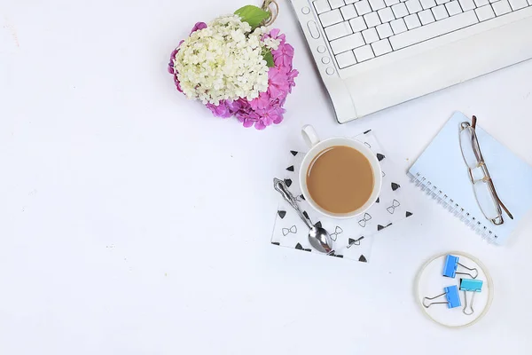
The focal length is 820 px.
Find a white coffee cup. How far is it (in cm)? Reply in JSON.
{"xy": [329, 144], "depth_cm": 100.6}
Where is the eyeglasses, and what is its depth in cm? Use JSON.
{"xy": [485, 181], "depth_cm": 102.7}
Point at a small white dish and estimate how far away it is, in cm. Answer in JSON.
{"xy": [439, 281], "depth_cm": 102.5}
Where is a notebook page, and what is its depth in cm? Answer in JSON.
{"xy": [458, 180], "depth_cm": 103.6}
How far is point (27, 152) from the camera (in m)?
1.053
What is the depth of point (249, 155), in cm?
104.3
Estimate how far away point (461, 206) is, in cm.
103.0
